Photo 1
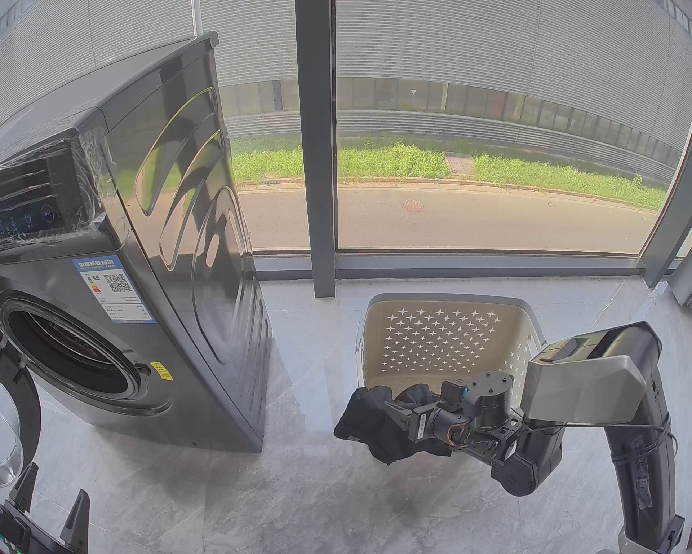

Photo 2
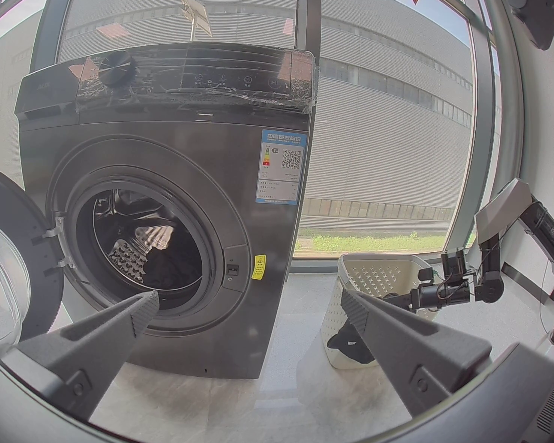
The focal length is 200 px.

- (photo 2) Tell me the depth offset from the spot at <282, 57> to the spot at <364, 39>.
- 45.3 centimeters
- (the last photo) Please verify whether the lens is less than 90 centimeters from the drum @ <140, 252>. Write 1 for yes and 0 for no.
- 1
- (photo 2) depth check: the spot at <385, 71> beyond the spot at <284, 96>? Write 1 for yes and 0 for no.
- 1
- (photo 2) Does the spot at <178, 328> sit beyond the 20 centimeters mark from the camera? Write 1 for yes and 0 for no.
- 1
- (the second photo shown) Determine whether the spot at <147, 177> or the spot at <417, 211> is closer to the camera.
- the spot at <147, 177>
